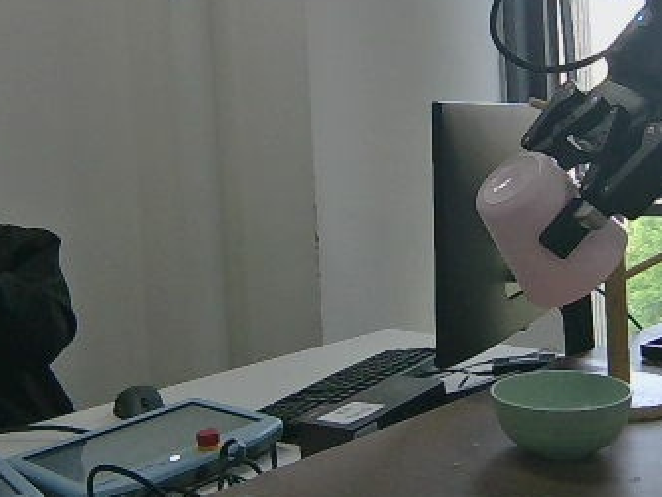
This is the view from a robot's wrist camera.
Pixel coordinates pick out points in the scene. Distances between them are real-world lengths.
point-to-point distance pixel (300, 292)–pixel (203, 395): 1.13 meters.
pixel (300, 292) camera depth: 2.66 meters.
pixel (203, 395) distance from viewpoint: 1.54 meters.
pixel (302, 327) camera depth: 2.67 meters.
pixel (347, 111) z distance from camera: 2.68 meters.
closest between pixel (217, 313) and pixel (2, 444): Pixel (2, 444).
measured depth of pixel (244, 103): 2.72 meters.
